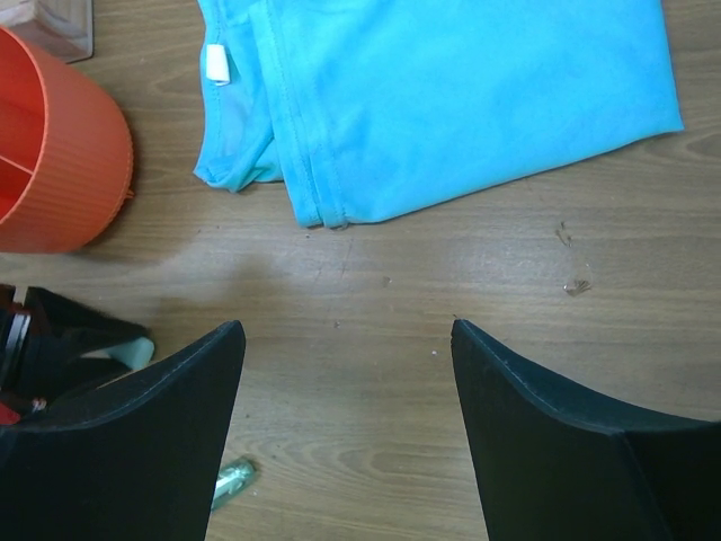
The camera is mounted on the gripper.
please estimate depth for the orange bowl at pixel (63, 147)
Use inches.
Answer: about 10.6 inches
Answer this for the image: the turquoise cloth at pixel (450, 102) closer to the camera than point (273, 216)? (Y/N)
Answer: Y
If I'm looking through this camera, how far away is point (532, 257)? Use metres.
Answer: about 0.291 metres
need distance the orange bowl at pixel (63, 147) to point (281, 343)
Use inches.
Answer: about 7.4 inches
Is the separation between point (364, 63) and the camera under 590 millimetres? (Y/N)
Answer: Y
